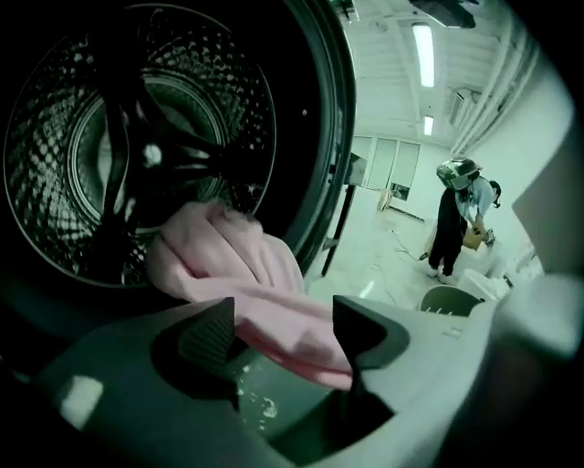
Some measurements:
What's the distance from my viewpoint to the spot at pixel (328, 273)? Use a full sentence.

Looking through the camera, the spot at pixel (328, 273) is about 109.6 centimetres away.

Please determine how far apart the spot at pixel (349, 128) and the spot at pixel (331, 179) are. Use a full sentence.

The direct distance between the spot at pixel (349, 128) and the spot at pixel (331, 179) works out to 8.8 centimetres.

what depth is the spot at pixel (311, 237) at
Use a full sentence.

From where the picture was taken, the spot at pixel (311, 237) is about 23.5 centimetres away.

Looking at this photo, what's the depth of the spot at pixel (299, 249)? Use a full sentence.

The z-distance from the camera to the spot at pixel (299, 249) is 22.7 centimetres.

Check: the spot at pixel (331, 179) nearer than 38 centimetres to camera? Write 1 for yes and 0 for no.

1

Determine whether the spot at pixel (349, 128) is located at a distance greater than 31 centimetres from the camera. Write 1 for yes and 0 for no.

0

